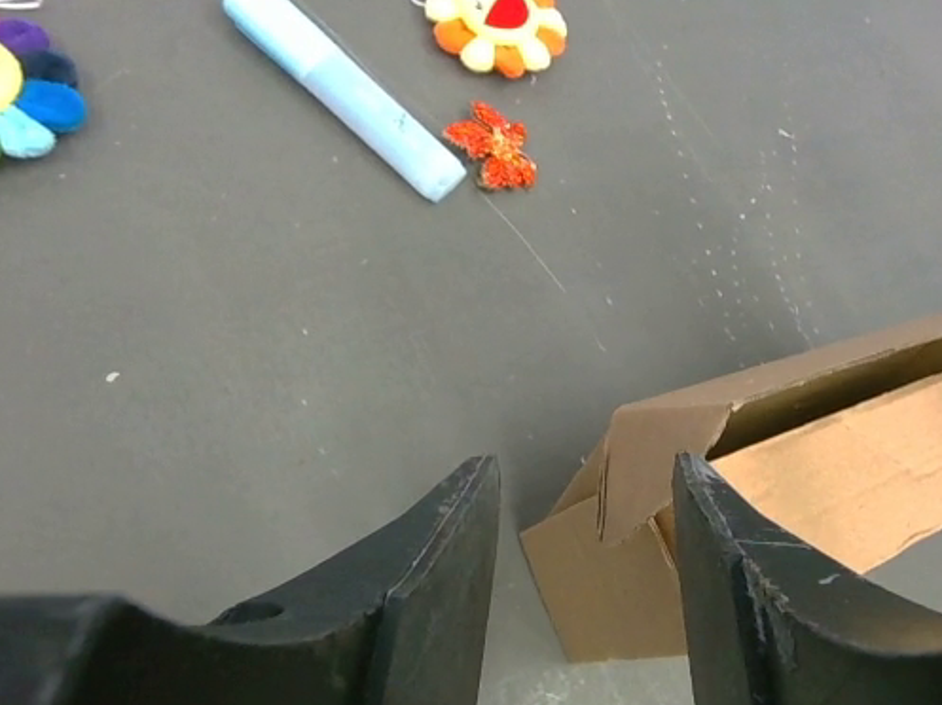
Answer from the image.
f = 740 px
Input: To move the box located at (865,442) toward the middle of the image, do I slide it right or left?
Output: left
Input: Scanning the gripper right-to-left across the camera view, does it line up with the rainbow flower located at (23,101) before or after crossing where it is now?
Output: after
